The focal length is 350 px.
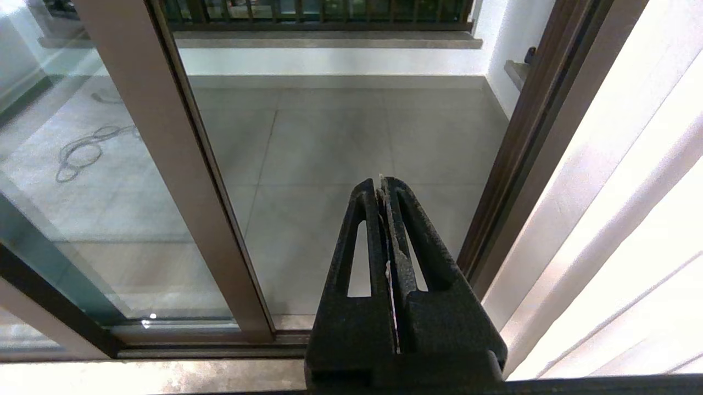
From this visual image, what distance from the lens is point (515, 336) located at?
2.523 ft

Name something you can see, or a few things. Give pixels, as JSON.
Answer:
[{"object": "cable", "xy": [82, 153]}]

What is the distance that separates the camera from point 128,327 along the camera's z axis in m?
1.11

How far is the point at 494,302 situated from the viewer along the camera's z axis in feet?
2.77

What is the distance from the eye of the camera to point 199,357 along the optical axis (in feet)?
3.71

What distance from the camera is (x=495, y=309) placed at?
84.5cm
